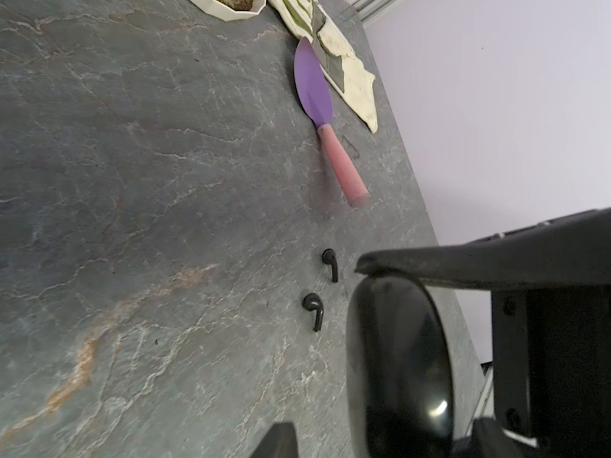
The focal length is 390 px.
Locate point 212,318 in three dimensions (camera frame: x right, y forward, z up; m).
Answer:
(-0.060, 0.283, -0.057)

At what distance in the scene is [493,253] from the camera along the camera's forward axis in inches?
3.83

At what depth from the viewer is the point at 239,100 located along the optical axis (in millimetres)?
382

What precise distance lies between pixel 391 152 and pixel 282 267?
38.1 cm

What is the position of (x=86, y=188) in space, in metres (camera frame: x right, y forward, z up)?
(-0.122, 0.249, 0.022)

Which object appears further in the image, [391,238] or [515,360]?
[391,238]

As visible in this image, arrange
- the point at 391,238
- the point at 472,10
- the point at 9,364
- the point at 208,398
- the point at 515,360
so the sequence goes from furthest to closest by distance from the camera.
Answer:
the point at 472,10 → the point at 391,238 → the point at 208,398 → the point at 9,364 → the point at 515,360

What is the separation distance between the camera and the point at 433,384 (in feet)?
0.258

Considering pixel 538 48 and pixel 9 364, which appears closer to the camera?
pixel 9 364

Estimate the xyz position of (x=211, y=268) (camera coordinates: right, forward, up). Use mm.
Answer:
(-64, 296, -26)

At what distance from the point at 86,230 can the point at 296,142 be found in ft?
0.780

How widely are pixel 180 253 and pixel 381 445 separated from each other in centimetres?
22.6

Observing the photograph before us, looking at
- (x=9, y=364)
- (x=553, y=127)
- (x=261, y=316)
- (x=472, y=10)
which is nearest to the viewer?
(x=9, y=364)

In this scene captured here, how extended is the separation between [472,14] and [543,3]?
0.124 meters

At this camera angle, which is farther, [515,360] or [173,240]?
[173,240]

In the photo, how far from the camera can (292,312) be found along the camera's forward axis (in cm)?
34.3

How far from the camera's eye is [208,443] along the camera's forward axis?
0.252 m

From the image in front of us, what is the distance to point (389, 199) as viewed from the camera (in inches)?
22.79

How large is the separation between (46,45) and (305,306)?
0.798ft

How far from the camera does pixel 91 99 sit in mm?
271

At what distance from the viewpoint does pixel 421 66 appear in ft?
2.459

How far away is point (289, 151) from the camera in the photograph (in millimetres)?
417

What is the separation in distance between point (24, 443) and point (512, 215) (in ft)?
2.336
